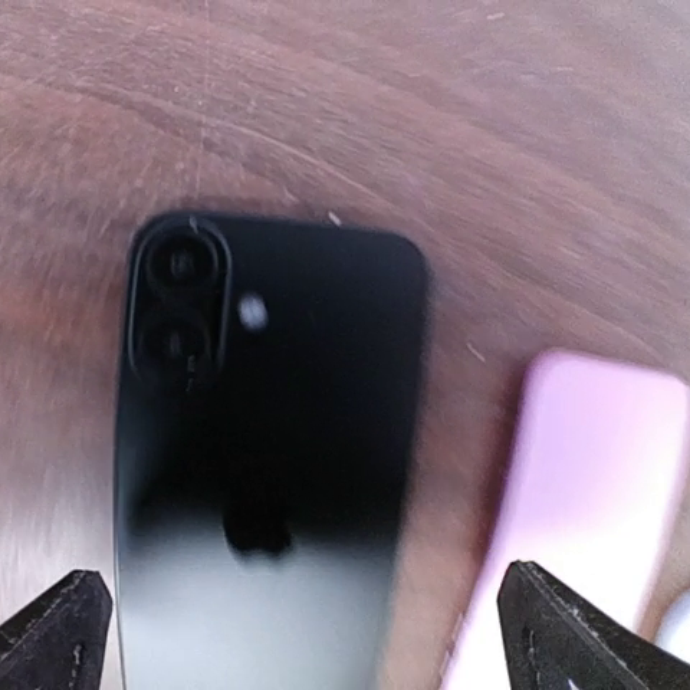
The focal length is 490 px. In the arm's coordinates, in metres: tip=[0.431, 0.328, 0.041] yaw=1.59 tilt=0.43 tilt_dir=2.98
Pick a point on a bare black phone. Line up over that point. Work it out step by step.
Bare black phone: pixel (266, 475)
Where the gripper would land: (294, 555)
Offset right in the image ≈ -0.006 m
Offset up in the image ≈ 0.022 m
Image right, in the arm's axes = (cos(yaw), sin(yaw)) = (cos(1.59), sin(1.59)) = (-0.019, 1.000)
Image up, in the arm's axes = (-sin(yaw), cos(yaw)) = (-1.000, -0.019)
Move = offset right × image right + offset up × image up = -0.006 × (-0.019, 1.000) + 0.022 × (-1.000, -0.019) = (-0.022, -0.006) m
New position = tip + move = (0.431, 0.328) + (-0.022, -0.006) = (0.409, 0.322) m
Distance to move = √((-0.022)² + (-0.006)²) = 0.023 m
Lined up to begin with (within 0.02 m)? 0.023 ≥ 0.02, so no
